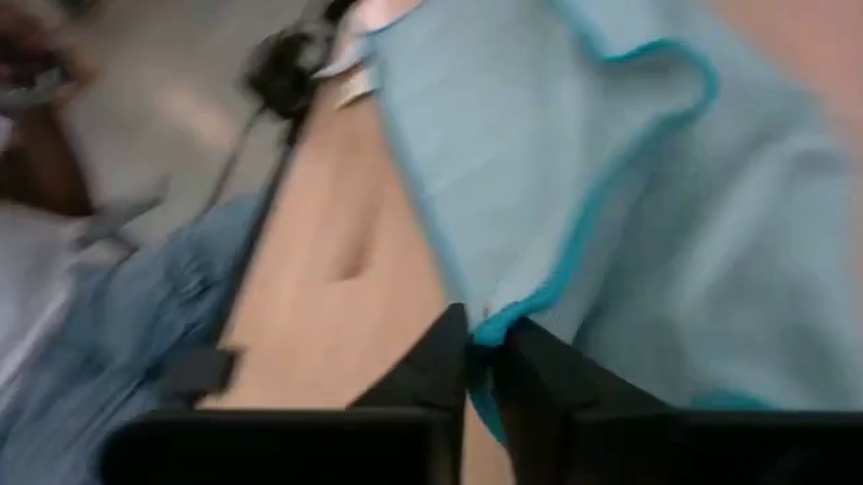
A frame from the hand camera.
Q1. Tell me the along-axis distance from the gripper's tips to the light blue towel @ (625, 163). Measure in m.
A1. 0.074 m.

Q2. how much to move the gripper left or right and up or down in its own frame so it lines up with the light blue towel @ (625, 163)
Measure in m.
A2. Right by 0.064 m, then up by 0.026 m.

